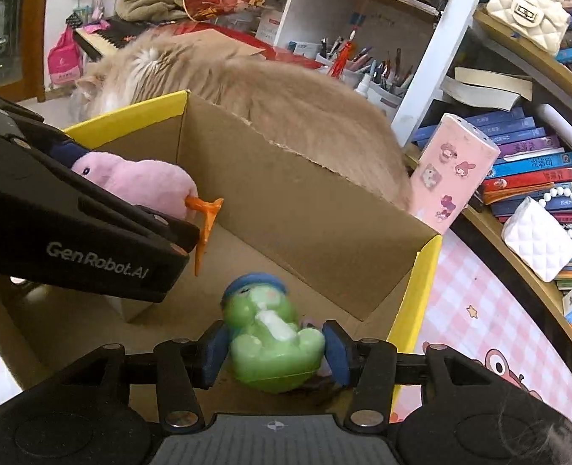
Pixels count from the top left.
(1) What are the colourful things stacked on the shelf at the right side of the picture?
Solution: Books
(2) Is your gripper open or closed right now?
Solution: My gripper is open.
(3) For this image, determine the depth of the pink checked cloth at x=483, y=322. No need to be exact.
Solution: 33 centimetres
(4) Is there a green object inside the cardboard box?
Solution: Yes, there is.
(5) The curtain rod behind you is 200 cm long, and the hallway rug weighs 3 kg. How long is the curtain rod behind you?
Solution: The curtain rod behind me is 200 cm long.
